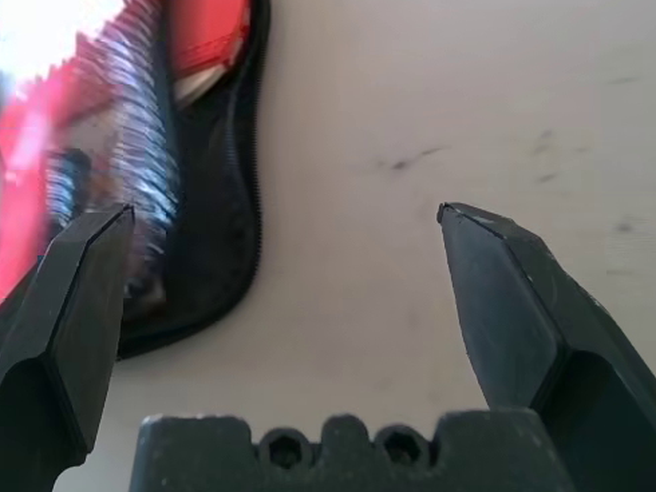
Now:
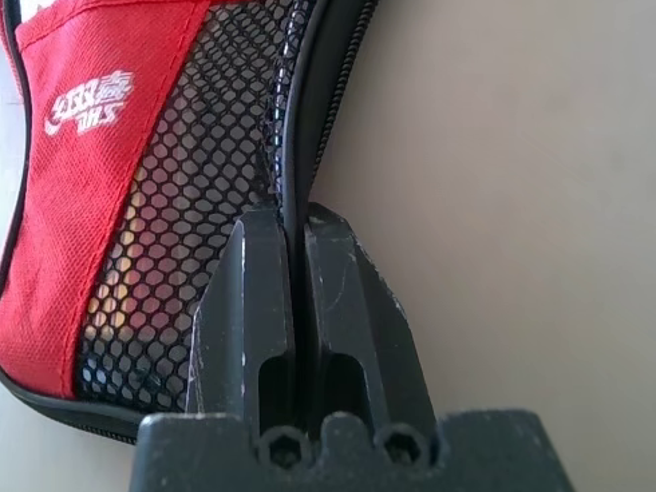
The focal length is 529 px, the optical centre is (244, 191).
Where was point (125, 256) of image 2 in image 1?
hidden
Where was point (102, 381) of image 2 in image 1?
hidden
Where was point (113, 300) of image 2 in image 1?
hidden
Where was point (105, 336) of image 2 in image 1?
hidden
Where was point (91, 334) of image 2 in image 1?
hidden
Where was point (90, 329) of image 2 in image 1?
hidden
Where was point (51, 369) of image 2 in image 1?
out of view
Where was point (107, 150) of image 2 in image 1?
hidden
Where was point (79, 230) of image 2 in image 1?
hidden
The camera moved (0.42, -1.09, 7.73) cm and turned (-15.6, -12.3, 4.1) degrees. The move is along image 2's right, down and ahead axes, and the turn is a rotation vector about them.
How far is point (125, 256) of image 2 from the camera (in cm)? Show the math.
Match in image 1: hidden, so can't triangulate
Estimated depth ~ 13.1 cm
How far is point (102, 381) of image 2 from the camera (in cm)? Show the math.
Match in image 1: hidden, so can't triangulate
Estimated depth ~ 12.7 cm
